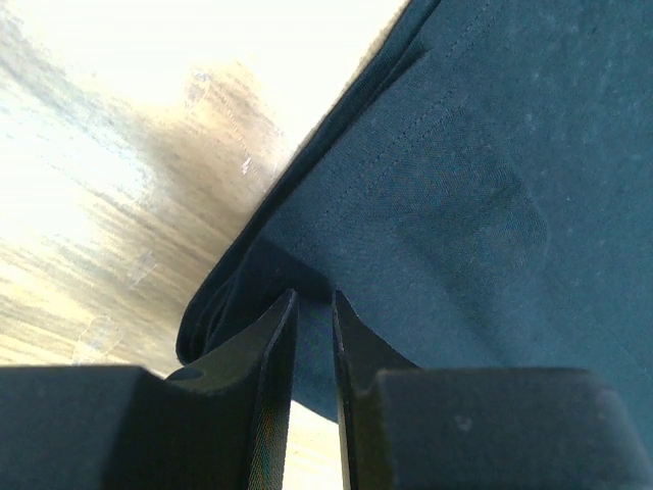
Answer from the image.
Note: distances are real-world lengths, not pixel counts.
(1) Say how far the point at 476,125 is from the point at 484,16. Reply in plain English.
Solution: A straight line from the point at 476,125 to the point at 484,16 would be 3.6 cm long.
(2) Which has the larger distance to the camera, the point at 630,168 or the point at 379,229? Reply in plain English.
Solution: Between the point at 630,168 and the point at 379,229, the one lying at greater depth is the point at 630,168.
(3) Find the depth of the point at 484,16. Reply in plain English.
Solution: The point at 484,16 sits 13.5 cm from the camera.
